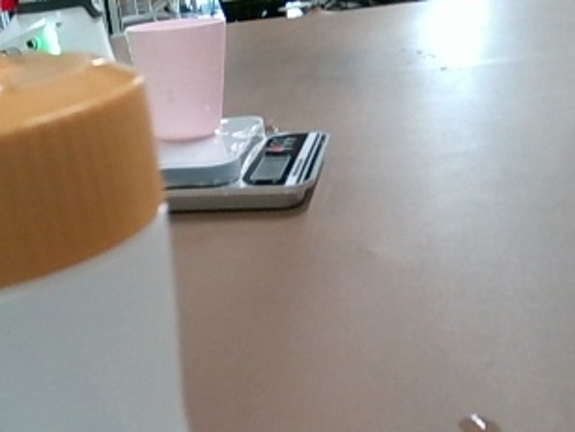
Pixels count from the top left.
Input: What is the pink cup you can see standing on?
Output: The pink cup is standing on a digital scale.
Input: Is the spot at 92,345 more remote from the camera than the pink cup at 178,75? Format: JSON
Output: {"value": false}
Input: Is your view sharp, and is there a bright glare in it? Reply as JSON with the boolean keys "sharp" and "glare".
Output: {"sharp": false, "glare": true}
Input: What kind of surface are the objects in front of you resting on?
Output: A plain brown tabletop
Input: Determine whether the spot at 107,288 is positioned farther from the camera than the spot at 564,137. Format: JSON
Output: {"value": false}
Input: So how far away from us is the spot at 387,94 in this picture (centimeters)? Roughly is fine. Format: JSON
Output: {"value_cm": 84}
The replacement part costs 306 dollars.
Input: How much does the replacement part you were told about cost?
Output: The replacement part costs 306 dollars.
